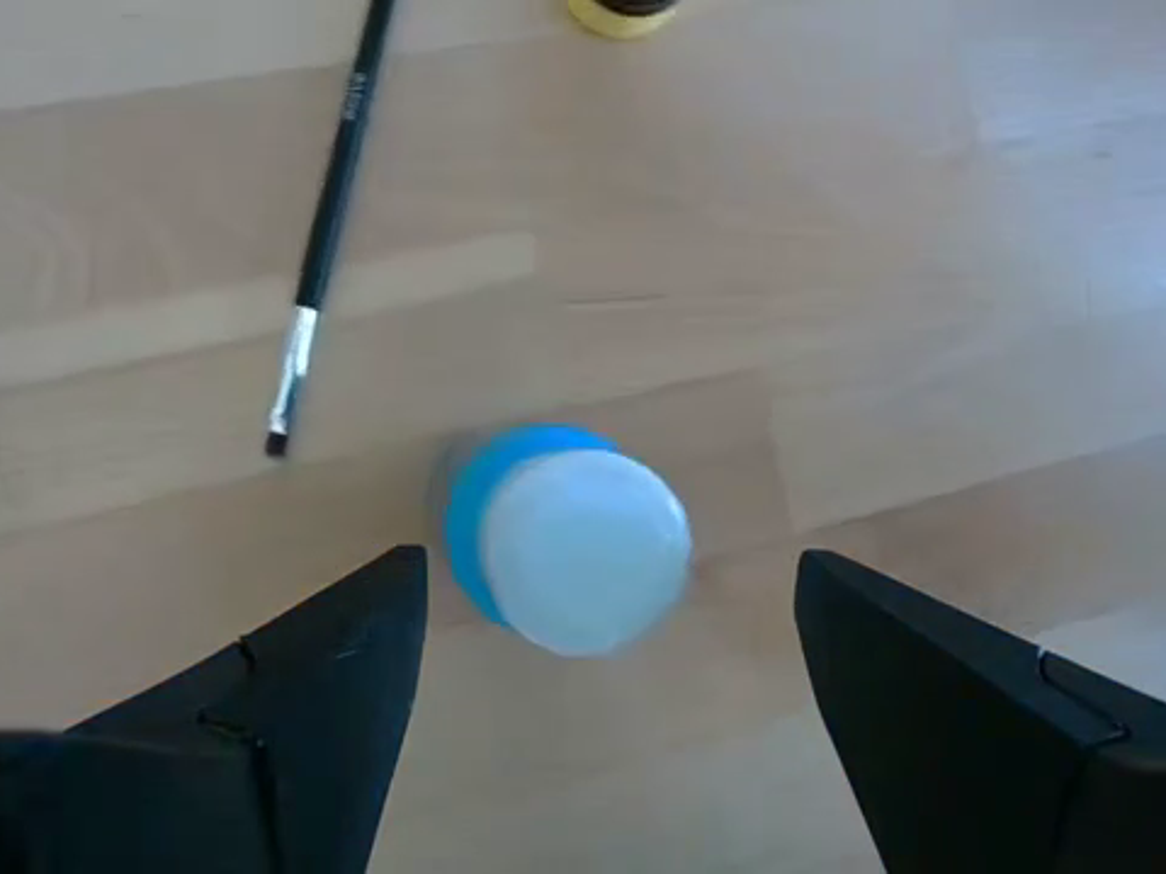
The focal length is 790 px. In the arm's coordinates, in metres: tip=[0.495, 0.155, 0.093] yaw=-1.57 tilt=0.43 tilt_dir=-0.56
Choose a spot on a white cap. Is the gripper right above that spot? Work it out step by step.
White cap: at (586, 535)
Spot straight below the gripper: (609, 581)
Gap right in the picture: about -0.006 m
Gap up in the picture: about 0.007 m
Picture right, in the arm's axes = (cos(yaw), sin(yaw)) = (cos(-1.57), sin(-1.57)) = (0.001, -1.000)
Picture up, in the arm's axes = (-sin(yaw), cos(yaw)) = (1.000, 0.001)
Move = gap right * picture right + gap up * picture up = -0.006 * (0.001, -1.000) + 0.007 * (1.000, 0.001) = (0.007, 0.006) m
Target = tip + move = (0.495, 0.155) + (0.007, 0.006) = (0.502, 0.161) m
Length of the move = sqrt(0.007^2 + 0.006^2) = 0.009 m
Lined up (within 0.02 m)? 0.009 < 0.02, so yes
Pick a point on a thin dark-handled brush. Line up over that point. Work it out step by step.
Thin dark-handled brush: at (321, 214)
Spot straight below the gripper: (609, 581)
Gap right in the picture: about -0.042 m
Gap up in the picture: about 0.075 m
Picture right, in the arm's axes = (cos(yaw), sin(yaw)) = (cos(-1.57), sin(-1.57)) = (0.001, -1.000)
Picture up, in the arm's axes = (-sin(yaw), cos(yaw)) = (1.000, 0.001)
Move = gap right * picture right + gap up * picture up = -0.042 * (0.001, -1.000) + 0.075 * (1.000, 0.001) = (0.075, 0.042) m
Target = tip + move = (0.495, 0.155) + (0.075, 0.042) = (0.570, 0.197) m
Length of the move = sqrt(0.075^2 + 0.042^2) = 0.086 m
Lined up before the move (within 0.02 m)? 0.086 >= 0.02, so no
